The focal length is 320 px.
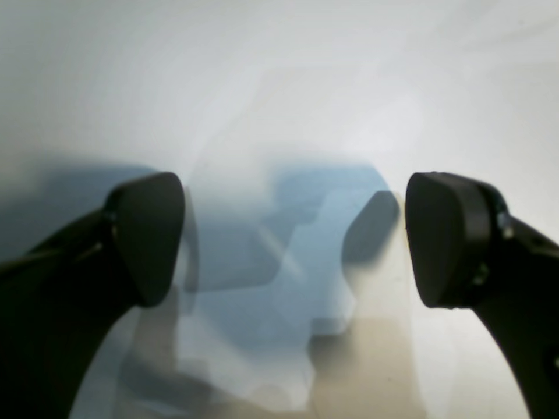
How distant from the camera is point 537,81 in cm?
12.2

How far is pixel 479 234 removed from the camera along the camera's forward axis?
60 mm

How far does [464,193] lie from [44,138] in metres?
0.146

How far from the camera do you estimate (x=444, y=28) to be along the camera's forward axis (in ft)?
0.407

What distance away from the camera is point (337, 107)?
0.124 metres

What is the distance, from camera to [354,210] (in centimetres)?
12.2

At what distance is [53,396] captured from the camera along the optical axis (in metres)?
0.061

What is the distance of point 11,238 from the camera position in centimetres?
12.7

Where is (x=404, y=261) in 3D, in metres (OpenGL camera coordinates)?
(0.049, -0.020, -0.121)

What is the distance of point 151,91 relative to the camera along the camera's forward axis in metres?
0.127

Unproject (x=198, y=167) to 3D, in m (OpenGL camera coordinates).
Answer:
(-0.031, 0.016, -0.125)

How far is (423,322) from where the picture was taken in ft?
0.391

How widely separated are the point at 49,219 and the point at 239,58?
0.314ft

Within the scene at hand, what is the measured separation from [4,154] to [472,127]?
18.4 cm

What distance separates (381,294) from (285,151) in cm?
6.7

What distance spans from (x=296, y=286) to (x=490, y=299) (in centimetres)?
6.9

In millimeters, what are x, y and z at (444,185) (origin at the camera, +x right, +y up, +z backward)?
(38, 5, -70)

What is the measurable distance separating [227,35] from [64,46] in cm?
6.4
